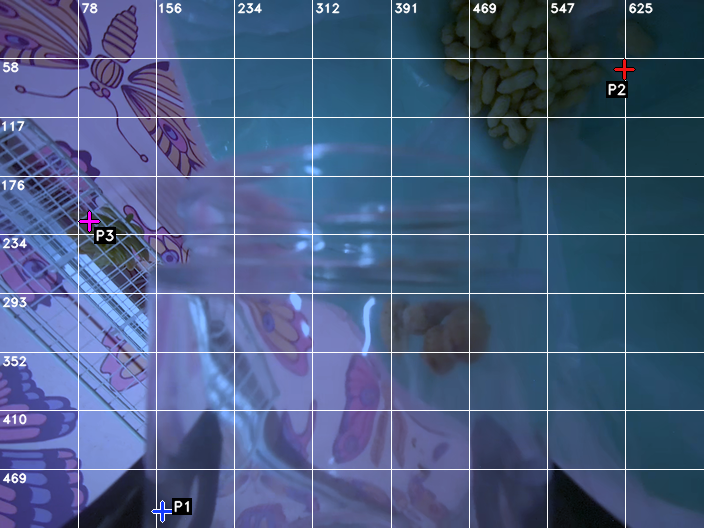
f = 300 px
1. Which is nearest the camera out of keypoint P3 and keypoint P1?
Keypoint P1
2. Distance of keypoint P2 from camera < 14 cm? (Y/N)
N
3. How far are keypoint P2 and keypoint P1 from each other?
34.0 cm
